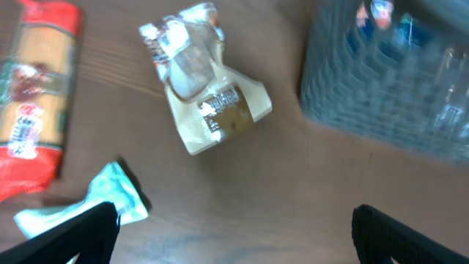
To centre the red spaghetti packet at (38, 70) in the photo, should the camera be panned left or right?
(A) right
(B) left

(B)

If the brown-and-white snack packet at (218, 101) is nudged a bit to the left in the camera view, does the horizontal gap between it and the red spaghetti packet at (38, 70) shrink?
(A) no
(B) yes

(B)

